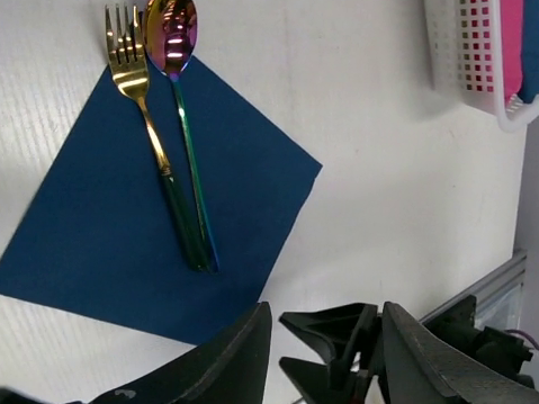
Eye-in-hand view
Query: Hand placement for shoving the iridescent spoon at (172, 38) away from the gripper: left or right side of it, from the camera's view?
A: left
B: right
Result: B
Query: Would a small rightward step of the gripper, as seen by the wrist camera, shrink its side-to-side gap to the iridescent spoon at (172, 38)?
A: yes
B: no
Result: B
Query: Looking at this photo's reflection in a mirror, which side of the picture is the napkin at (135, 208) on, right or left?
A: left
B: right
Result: B
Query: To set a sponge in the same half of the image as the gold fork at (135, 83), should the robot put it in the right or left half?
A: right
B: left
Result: B
